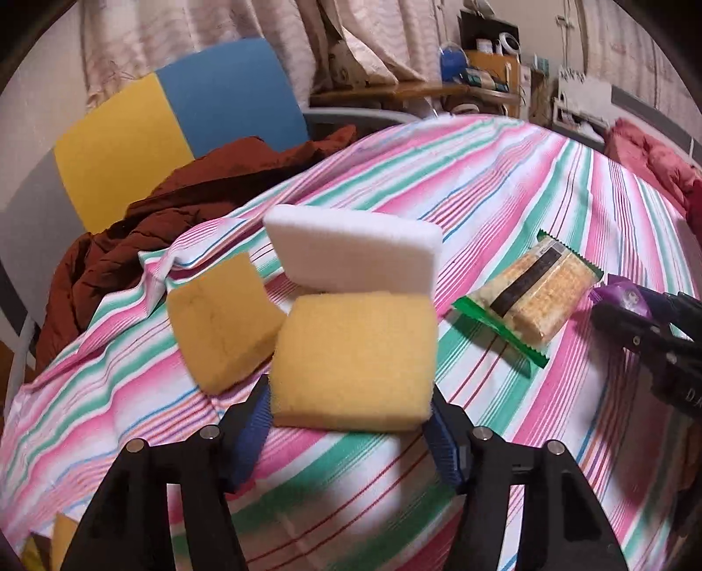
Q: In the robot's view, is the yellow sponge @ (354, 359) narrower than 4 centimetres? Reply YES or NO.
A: NO
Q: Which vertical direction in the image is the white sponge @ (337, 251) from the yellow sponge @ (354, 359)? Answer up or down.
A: up
